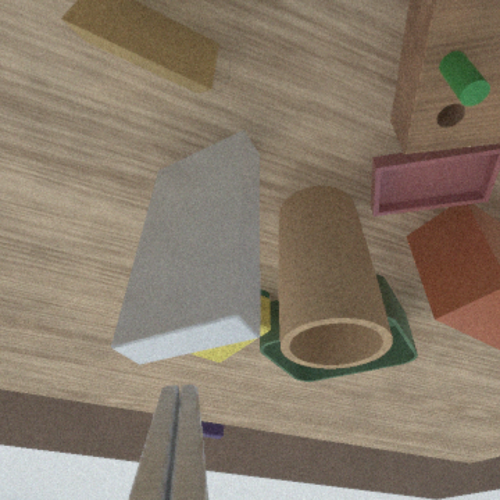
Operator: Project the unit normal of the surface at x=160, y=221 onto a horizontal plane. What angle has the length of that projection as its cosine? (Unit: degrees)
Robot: 0
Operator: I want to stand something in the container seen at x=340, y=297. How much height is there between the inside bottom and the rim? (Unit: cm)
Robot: 10.0
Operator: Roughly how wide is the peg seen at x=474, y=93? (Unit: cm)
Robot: 1.0
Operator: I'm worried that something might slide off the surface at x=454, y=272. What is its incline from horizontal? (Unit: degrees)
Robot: 90
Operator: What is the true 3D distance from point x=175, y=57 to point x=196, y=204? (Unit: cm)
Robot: 7.1
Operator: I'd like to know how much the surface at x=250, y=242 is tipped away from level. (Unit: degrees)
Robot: 90
